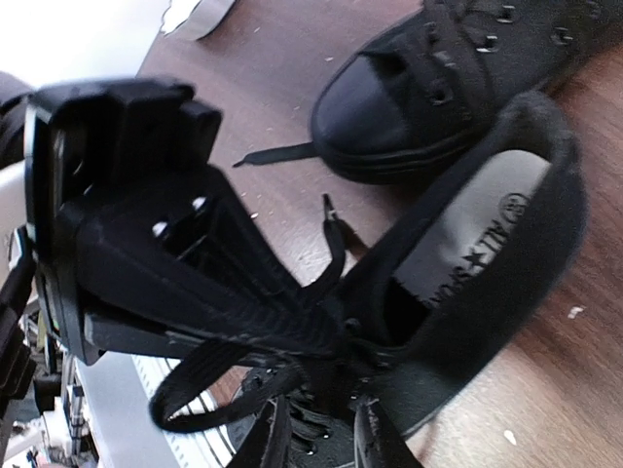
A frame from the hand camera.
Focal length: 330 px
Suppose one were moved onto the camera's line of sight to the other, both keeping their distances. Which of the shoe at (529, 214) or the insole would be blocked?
The insole.
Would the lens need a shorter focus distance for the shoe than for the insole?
Yes.
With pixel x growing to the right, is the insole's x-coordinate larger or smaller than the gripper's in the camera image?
Larger.
